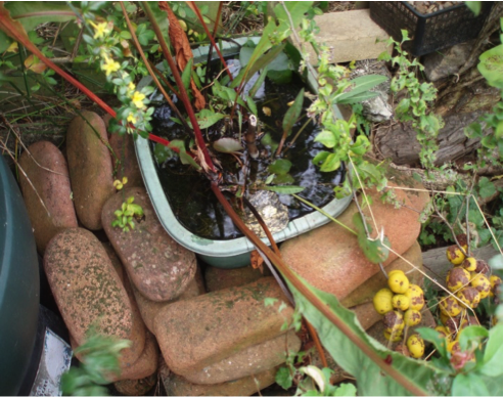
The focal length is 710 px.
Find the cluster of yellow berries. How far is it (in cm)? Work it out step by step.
Location: (401, 310)
Edge pixels: (393, 270), (412, 356)
Apparent span = √((412 − 393)² + (356 − 270)²) = 88 px
True span ≈ 14.0 cm
Depth = focal length × true span / apparent span = 710 × 14.0 / 88 = 113.0 cm
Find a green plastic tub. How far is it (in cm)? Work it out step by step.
Location: (211, 247)
Edge pixels: (139, 85), (266, 243)
Apparent span = √((266 − 139)² + (243 − 85)²) = 203 px
True span ≈ 32.9 cm
Depth = focal length × true span / apparent span = 710 × 32.9 / 203 = 115.1 cm
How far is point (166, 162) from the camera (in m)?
1.239
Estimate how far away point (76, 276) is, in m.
1.241
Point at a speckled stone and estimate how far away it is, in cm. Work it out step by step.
Location: (344, 250)
Edge pixels: (298, 273), (427, 201)
Apparent span = √((427 − 298)² + (273 − 201)²) = 148 px
True span ≈ 24.5 cm
Depth = focal length × true span / apparent span = 710 × 24.5 / 148 = 117.5 cm
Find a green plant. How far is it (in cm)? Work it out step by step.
Location: (415, 100)
Edge pixels: (401, 31), (433, 166)
Apparent span = √((433 − 401)² + (166 − 31)²) = 139 px
True span ≈ 23.4 cm
Depth = focal length × true span / apparent span = 710 × 23.4 / 139 = 119.5 cm
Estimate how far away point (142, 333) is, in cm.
126.6
